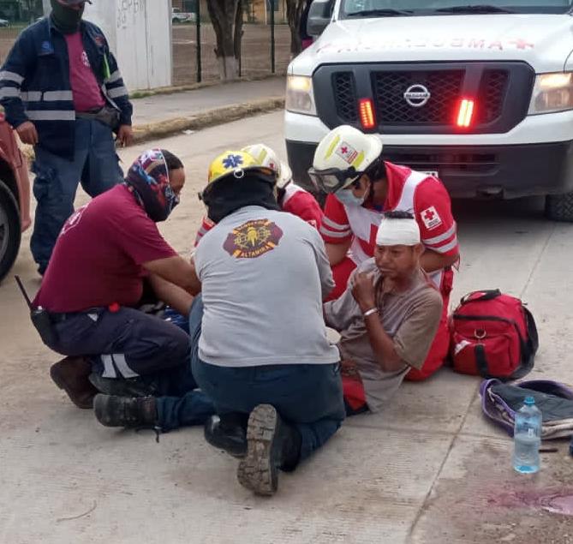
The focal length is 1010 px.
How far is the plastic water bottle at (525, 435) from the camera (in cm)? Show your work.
Opposite edges: (529, 395), (525, 474)
Physical span ≈ 29.4 cm
Span in the image = √((529 − 525)² + (474 − 395)²) = 79 px
Depth = focal length × physical span / span in the image = 1010 × 29.4 / 79 = 375.9 cm
